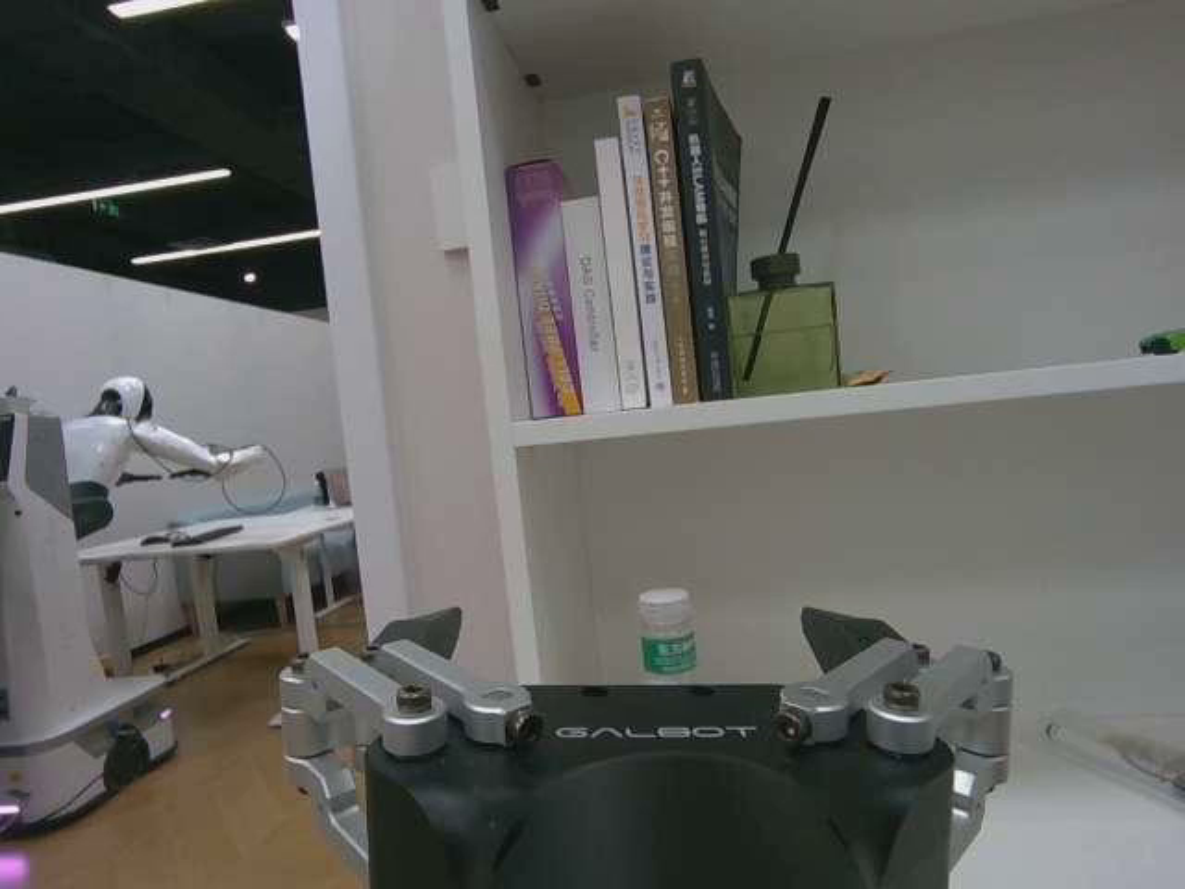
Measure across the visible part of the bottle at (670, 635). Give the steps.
Actual size ≈ 3.9 cm
Edge pixels: (640, 637), (692, 634)
Size in the image = √((692 - 640)² + (637 - 634)²) = 52 px
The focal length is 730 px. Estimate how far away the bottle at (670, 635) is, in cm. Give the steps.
Distance from the camera = focal length · actual size / size in the image = 730 · 3.9 / 52 = 54.8 cm
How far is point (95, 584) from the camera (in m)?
3.47
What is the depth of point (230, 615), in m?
4.33
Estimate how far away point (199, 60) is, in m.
4.84
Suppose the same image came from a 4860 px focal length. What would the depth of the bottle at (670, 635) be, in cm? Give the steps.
Distance from the camera = focal length · actual size / size in the image = 4860 · 3.9 / 52 = 364.5 cm
